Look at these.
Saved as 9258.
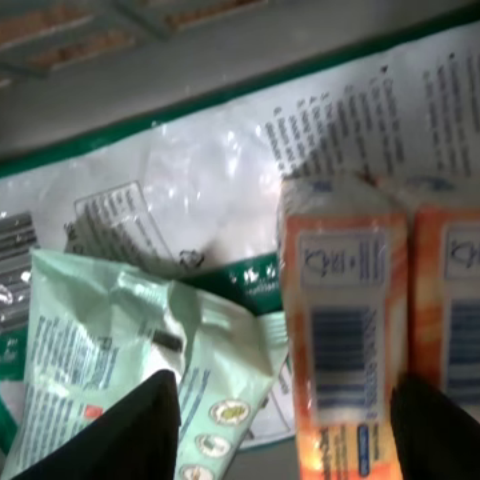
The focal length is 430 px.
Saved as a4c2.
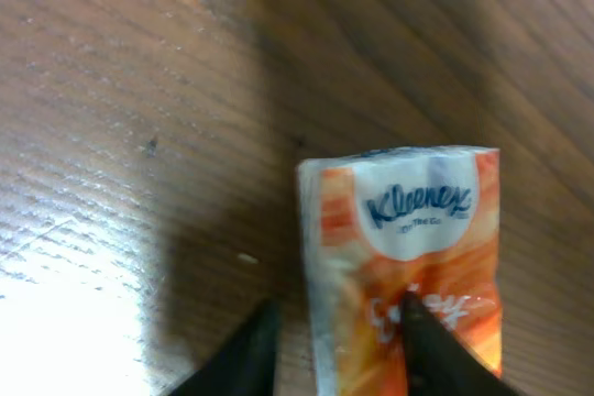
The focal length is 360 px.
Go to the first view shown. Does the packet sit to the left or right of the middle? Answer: right
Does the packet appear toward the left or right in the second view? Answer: right
